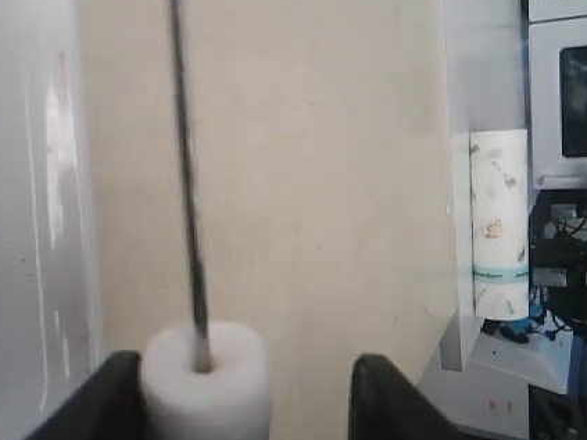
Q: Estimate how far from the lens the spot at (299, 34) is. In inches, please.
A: Roughly 16.7 inches
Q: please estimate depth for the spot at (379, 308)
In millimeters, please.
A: Roughly 562 millimeters
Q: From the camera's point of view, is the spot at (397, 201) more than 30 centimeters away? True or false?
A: True
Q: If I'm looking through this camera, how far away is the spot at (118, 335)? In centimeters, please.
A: Roughly 25.5 centimeters
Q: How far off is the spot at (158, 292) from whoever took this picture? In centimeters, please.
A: Roughly 28.1 centimeters
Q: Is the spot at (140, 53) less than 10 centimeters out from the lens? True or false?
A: False
